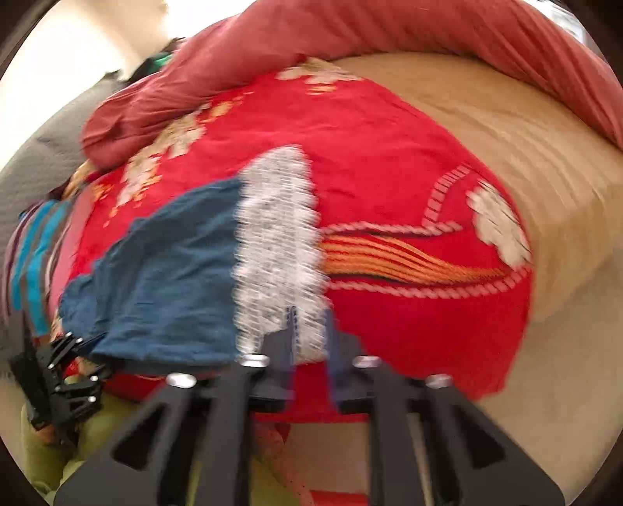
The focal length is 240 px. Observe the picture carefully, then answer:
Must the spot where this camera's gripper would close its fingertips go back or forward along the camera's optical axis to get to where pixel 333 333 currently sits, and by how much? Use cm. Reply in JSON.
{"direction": "back", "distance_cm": 3.3}

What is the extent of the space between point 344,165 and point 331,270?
0.374 ft

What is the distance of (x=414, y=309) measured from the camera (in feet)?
0.48

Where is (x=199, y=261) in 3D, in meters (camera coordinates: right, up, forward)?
(-0.112, -0.005, 0.228)

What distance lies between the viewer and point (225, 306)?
0.631ft

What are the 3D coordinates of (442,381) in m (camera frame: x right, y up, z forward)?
(0.044, -0.041, 0.062)

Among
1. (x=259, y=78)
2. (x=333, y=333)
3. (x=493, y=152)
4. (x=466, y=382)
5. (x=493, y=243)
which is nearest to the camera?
(x=333, y=333)

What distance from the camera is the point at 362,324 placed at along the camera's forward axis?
15.6 centimetres

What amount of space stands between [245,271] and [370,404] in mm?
154

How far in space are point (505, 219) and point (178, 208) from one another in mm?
328

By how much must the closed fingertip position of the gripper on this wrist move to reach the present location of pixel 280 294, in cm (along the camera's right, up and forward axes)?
(-2.2, 0.9, 4.4)

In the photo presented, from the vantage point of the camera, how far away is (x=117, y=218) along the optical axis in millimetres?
420

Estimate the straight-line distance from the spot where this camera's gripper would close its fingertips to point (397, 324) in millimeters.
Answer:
61

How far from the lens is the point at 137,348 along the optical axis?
0.20 meters

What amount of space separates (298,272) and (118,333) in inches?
9.55

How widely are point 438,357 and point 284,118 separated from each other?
37.7cm

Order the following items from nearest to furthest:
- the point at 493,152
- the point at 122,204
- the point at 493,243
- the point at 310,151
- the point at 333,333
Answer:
the point at 333,333 < the point at 493,243 < the point at 493,152 < the point at 310,151 < the point at 122,204

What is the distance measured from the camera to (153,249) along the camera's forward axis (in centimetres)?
24.6

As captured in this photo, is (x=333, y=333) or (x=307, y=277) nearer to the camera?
(x=333, y=333)

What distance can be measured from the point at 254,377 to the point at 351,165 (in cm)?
20.8

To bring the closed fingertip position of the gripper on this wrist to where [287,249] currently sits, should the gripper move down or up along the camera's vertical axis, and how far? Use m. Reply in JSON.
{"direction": "up", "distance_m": 0.042}

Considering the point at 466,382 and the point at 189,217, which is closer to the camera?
the point at 466,382

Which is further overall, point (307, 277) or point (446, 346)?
point (307, 277)

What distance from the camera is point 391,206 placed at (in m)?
0.18

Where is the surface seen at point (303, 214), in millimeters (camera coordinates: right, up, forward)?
(-5, 36, 199)

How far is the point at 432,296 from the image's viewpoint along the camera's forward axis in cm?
14.5

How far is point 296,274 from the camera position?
0.574ft
